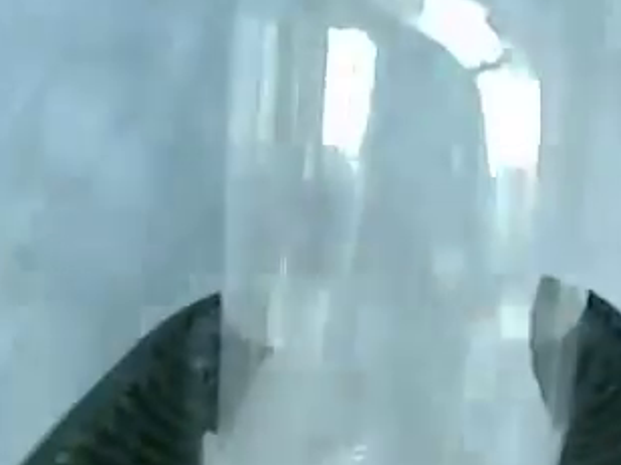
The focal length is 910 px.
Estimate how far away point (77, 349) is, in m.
0.137
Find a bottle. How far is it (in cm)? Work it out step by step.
Location: (396, 345)
Endpoints: (228, 170), (546, 189)
Size in pixels = √((546 − 228)² + (189 − 170)²) = 319 px
Real size ≈ 4.4 cm
Depth = focal length × real size ÷ size in pixels = 910 × 4.4 ÷ 319 = 12.6 cm
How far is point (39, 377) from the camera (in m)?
0.139
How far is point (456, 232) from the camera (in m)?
0.121
